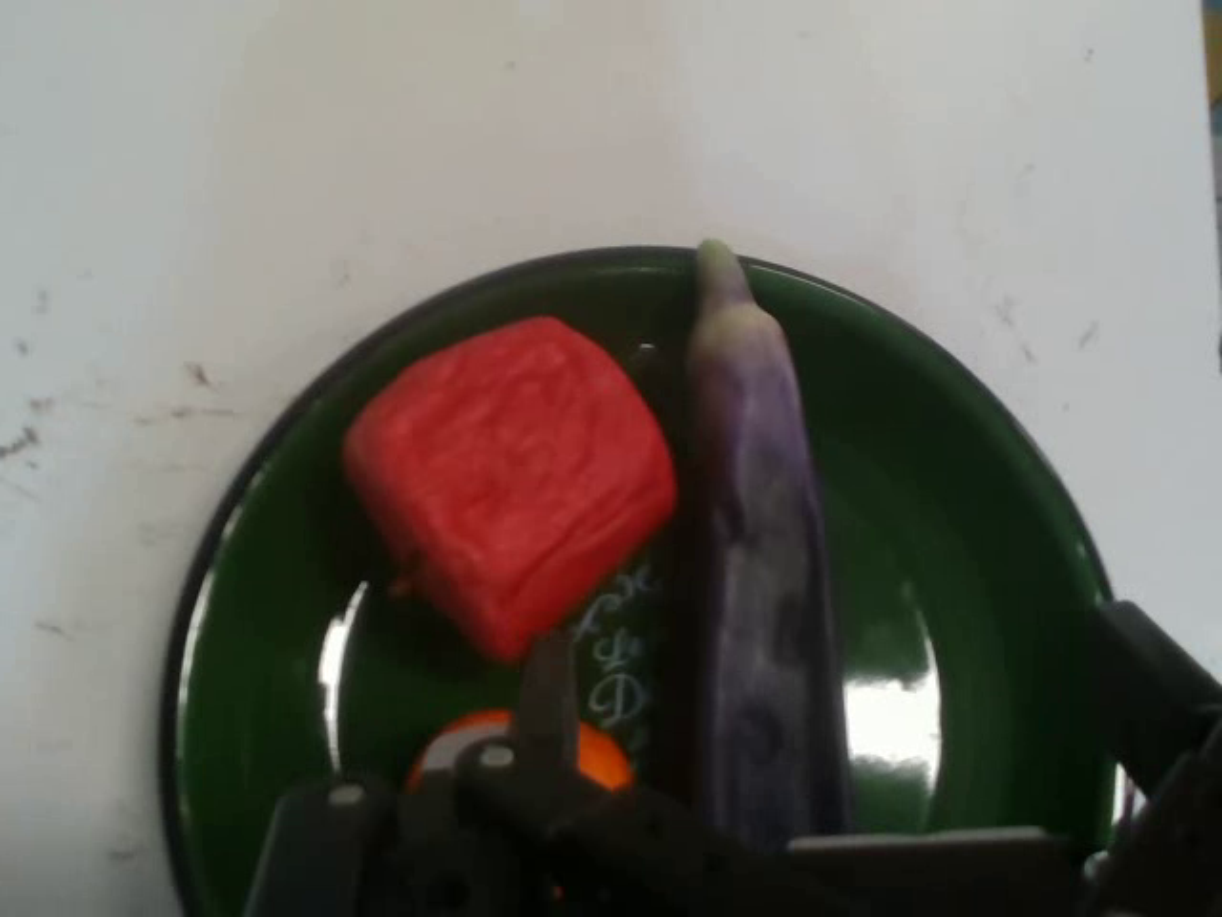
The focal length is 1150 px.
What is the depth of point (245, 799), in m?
0.258
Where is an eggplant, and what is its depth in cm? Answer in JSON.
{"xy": [770, 692], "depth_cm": 25.8}
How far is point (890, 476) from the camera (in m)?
0.300
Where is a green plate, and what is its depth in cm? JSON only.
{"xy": [308, 673], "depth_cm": 27.5}
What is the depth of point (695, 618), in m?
0.268
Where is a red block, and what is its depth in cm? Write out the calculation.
Position in the image: (510, 472)
Endpoints: (403, 568), (619, 369)
Size in pixels = √((619 − 403)² + (568 − 369)²) = 294 px
Actual size ≈ 6.4 cm
Depth = focal length × actual size ÷ size in pixels = 1150 × 6.4 ÷ 294 = 25.0 cm
